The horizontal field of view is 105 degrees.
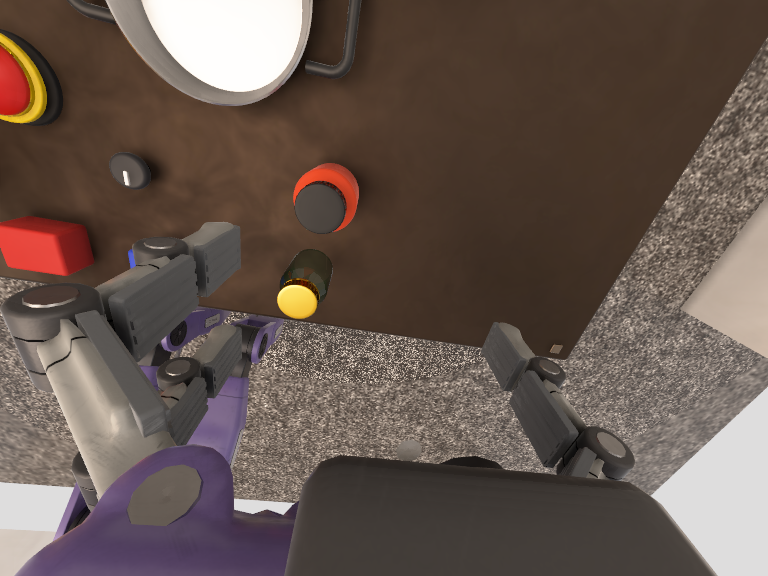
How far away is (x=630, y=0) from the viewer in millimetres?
269

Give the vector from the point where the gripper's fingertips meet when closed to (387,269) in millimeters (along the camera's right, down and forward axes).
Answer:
(11, -40, 229)

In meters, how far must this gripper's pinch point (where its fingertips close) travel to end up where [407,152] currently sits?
0.235

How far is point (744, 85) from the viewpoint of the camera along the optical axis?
3.092 feet

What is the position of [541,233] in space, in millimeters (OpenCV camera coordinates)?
(196, -68, 368)

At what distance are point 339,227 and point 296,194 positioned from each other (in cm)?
4.9

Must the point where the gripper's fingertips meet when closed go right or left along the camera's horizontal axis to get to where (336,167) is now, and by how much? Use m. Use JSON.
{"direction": "left", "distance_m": 0.040}

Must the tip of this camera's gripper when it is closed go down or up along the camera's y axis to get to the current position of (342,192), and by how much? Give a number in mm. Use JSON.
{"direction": "up", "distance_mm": 102}

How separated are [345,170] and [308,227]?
0.285ft

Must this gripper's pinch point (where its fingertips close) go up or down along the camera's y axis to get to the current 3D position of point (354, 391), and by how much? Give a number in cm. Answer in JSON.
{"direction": "down", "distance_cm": 50.8}

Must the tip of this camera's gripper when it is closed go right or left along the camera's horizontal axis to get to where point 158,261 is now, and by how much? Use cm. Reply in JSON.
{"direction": "left", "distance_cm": 6.0}

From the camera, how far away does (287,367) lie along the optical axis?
1.404 metres

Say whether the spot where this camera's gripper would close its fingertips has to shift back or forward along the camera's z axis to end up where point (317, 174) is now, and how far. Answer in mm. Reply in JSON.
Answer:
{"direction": "forward", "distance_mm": 110}

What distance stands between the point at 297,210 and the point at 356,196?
0.202 ft

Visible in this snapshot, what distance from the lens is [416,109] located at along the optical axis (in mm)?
301

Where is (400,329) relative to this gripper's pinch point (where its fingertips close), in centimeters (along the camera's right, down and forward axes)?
(3.1, 4.4, 27.3)

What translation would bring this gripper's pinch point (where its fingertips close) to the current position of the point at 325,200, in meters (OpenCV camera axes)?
(-0.042, -0.089, 0.095)

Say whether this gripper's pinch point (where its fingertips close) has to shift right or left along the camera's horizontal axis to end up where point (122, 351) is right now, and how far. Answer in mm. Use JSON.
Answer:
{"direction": "left", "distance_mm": 43}

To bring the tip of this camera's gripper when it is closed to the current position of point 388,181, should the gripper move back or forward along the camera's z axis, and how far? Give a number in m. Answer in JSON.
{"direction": "forward", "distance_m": 0.179}

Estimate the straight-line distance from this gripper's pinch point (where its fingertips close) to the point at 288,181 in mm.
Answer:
242
